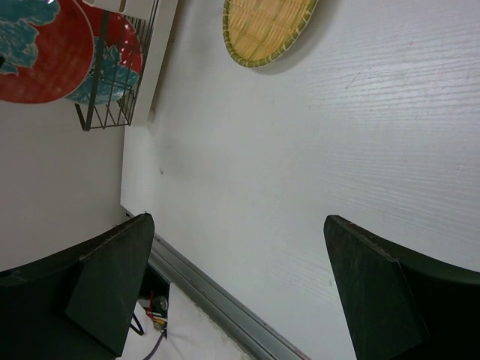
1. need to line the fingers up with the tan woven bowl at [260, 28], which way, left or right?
My answer: right.
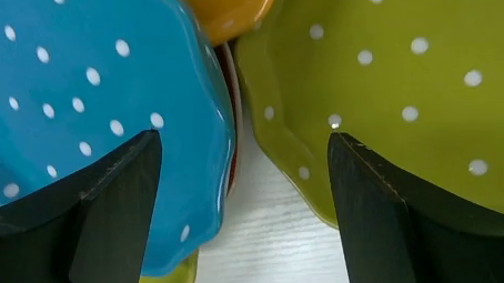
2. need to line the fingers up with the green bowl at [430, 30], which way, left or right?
My answer: right.
